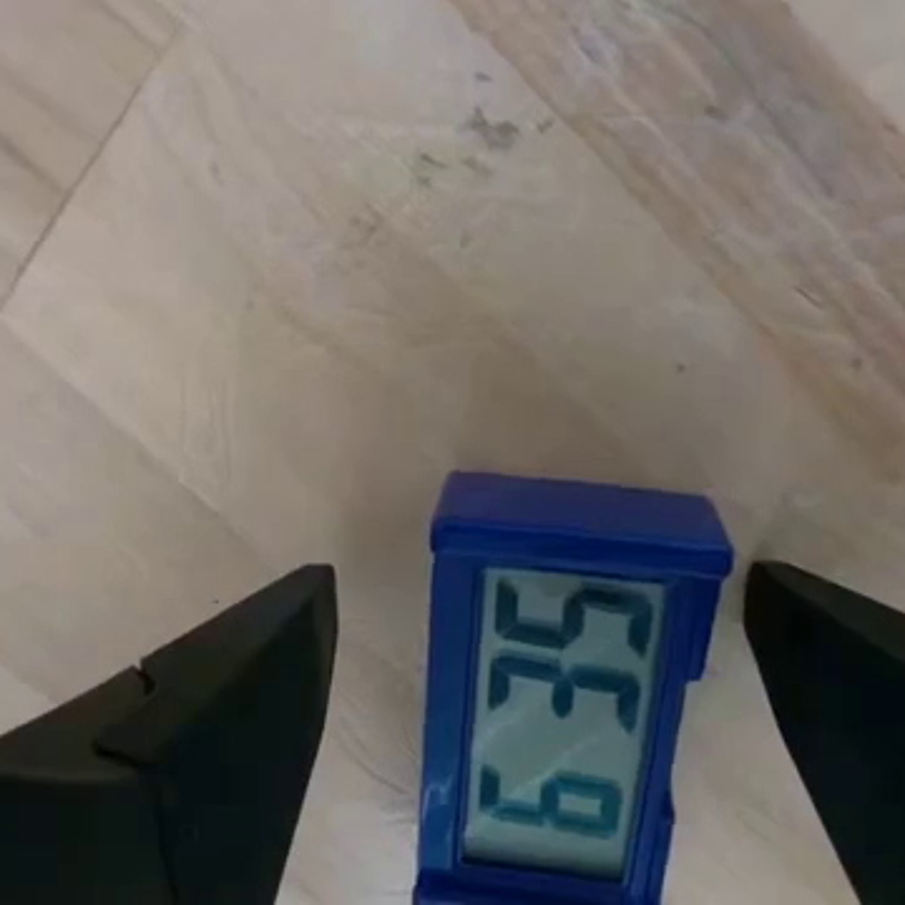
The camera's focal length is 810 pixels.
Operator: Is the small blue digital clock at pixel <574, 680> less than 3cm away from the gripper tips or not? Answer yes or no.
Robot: Yes
